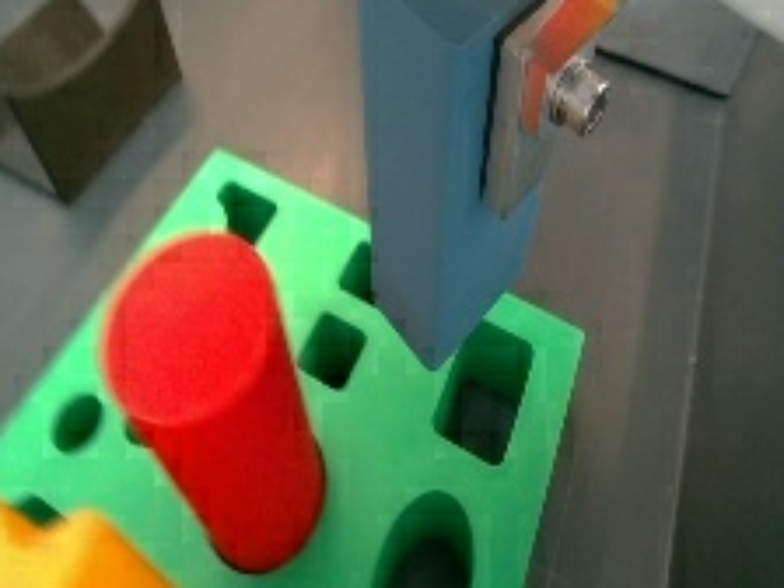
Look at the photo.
- If the image is rotated 180 degrees, which side of the dark notched block at pixel x=64, y=92 does the red cylinder at pixel x=197, y=362 end up on: right or left?
- left
- Could the gripper sweep through the whole right half of the photo and hit the dark notched block at pixel x=64, y=92?
- no
- Which side should I shove the red cylinder at pixel x=197, y=362 from, right or left, so it slides out of the frame across the more distant side edge?
- left
